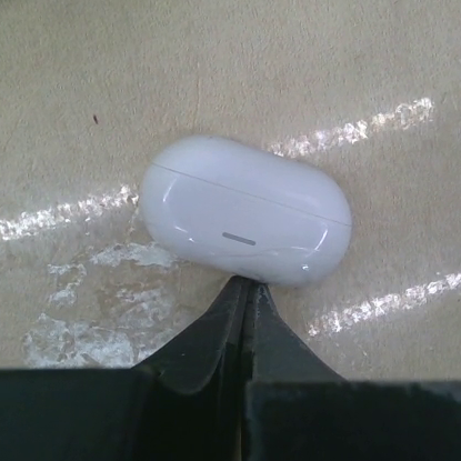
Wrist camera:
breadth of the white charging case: 1.5 inches
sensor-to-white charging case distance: 5.0 inches
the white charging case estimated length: 2.5 inches
